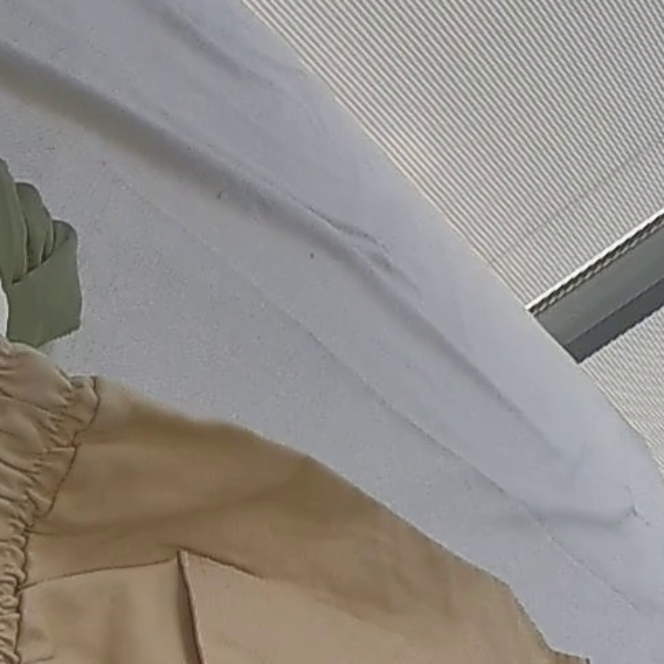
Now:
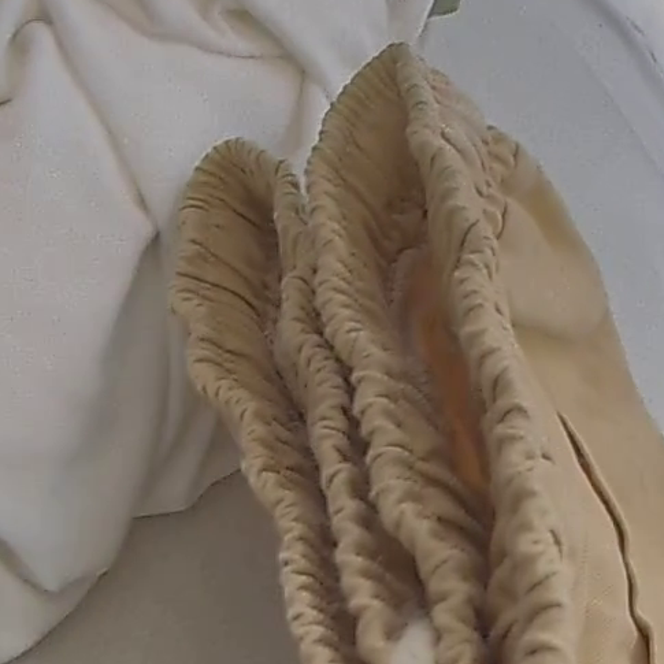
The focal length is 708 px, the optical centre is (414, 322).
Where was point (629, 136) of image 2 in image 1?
[348, 378]
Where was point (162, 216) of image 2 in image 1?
out of view
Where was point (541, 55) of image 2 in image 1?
[223, 323]
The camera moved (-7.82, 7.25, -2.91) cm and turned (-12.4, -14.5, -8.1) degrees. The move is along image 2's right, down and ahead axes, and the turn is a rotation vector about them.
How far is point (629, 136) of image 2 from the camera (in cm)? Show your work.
In image 1: (348, 378)
Lens distortion: too large to triangulate
Depth ≈ 49.5 cm
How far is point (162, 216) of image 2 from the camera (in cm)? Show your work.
In image 1: out of view, so can't triangulate
Depth ≈ 13.1 cm
